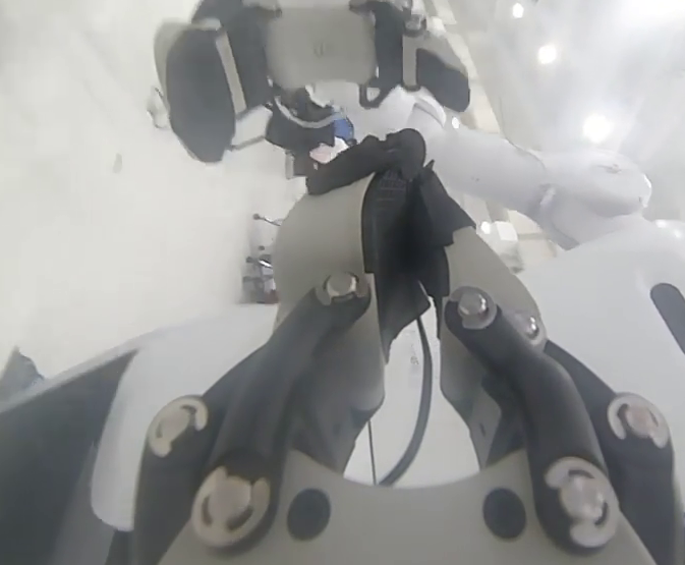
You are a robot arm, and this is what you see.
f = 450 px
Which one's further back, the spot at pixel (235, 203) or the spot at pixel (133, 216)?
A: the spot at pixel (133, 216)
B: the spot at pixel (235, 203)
B

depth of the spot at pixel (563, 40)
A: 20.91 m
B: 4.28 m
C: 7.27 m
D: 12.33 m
B

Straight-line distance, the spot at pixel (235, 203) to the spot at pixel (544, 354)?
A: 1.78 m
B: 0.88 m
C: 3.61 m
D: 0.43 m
C

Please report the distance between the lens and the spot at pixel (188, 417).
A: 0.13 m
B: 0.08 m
B

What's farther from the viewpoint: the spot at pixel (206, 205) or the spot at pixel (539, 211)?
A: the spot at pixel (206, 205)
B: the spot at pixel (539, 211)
A

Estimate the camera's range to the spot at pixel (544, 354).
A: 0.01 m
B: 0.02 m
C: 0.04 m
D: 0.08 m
D

